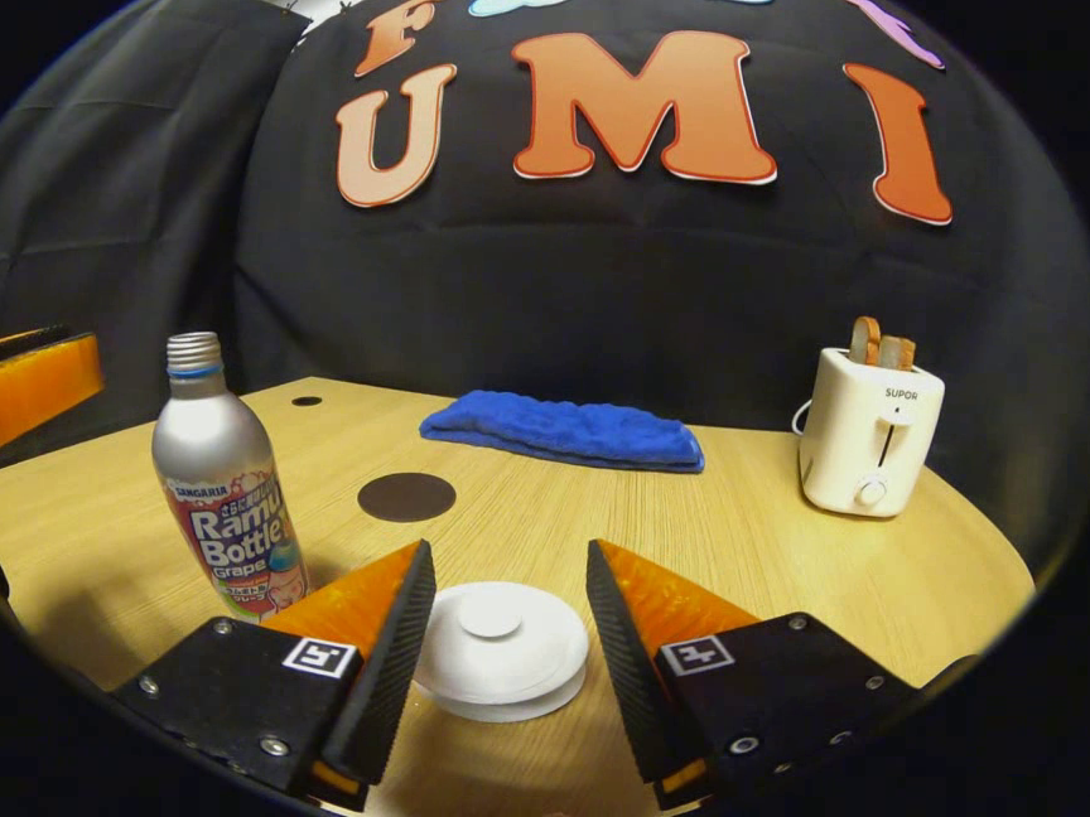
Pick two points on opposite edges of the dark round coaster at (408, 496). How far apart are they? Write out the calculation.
True size: about 8.7 cm
Opposite edges: (357, 498), (456, 498)
Apparent size = 456 - 357 = 99 px
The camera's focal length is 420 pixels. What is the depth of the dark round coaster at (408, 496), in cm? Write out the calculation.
Distance = focal length * true size / apparent size = 420 * 8.7 / 99 = 36.9 cm
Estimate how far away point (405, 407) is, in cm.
58.9
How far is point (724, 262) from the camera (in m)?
0.417
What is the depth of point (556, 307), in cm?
52.8
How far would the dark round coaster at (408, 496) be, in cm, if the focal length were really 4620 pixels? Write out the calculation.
Distance = focal length * true size / apparent size = 4620 * 8.7 / 99 = 406.0 cm
